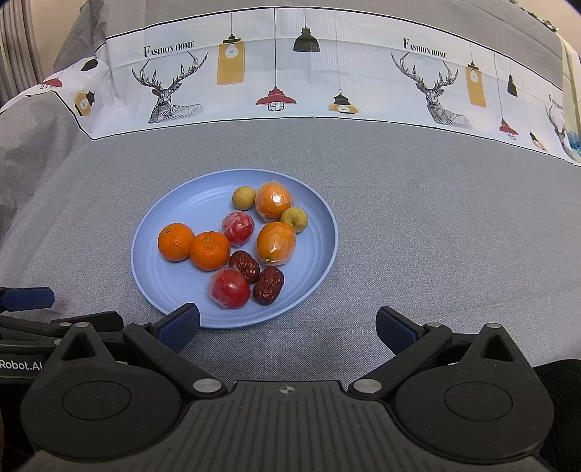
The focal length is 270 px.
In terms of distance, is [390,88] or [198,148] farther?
[390,88]

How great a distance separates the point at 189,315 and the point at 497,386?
126 millimetres

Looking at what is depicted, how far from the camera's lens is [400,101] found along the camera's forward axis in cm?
51.6

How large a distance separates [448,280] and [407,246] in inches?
2.27

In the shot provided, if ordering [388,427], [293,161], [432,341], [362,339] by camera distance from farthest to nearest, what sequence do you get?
1. [293,161]
2. [362,339]
3. [432,341]
4. [388,427]

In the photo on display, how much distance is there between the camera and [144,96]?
0.513m

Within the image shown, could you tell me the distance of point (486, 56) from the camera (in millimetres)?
463

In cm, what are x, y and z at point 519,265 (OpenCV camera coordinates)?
(28.6, 2.7, 24.7)

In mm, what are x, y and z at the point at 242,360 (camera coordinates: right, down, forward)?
(-35, 90, 195)

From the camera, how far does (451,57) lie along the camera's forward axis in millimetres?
478

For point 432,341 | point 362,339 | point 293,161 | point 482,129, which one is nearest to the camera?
point 432,341

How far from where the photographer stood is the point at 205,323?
19.3 centimetres

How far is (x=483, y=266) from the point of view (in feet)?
0.815

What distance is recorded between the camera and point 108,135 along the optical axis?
0.465 metres

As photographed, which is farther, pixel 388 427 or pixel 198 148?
pixel 198 148

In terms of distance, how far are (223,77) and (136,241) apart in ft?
1.475

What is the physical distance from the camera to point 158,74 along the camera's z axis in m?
0.502

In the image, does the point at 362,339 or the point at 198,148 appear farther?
the point at 198,148

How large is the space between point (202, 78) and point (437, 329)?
2.066ft

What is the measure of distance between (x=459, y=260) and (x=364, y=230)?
0.375 ft

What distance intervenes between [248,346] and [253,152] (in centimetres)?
29.1

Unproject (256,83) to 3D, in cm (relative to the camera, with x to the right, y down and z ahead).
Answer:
(-6.8, -34.4, 51.0)

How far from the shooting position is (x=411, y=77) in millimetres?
505
